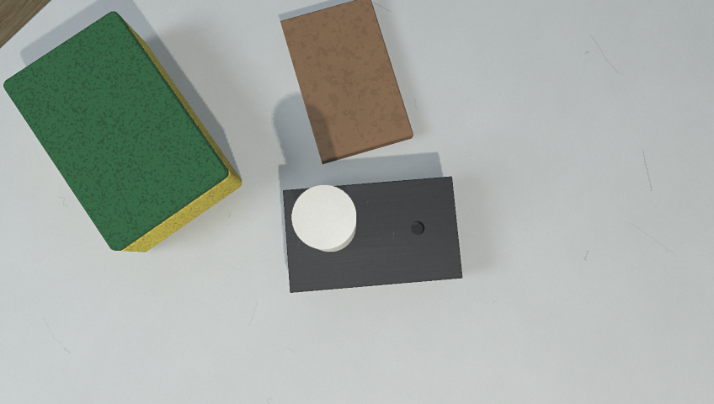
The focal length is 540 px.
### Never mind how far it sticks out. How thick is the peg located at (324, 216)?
2.7 cm

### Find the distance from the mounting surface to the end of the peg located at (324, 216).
5.9 cm

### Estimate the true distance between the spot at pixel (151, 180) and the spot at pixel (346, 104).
11.3 cm

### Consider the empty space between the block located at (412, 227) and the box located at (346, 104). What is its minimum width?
1.6 cm

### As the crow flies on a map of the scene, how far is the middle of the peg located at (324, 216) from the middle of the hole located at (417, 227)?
4.6 cm

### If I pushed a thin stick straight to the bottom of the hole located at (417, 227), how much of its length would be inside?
0.8 cm

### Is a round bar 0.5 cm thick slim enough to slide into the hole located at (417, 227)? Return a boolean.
true

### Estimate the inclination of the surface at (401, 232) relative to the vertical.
90°

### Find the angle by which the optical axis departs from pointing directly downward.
6°

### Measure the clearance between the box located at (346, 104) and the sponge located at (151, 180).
4.7 cm

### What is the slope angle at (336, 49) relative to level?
0°

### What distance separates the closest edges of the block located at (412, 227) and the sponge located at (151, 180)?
2.7 cm

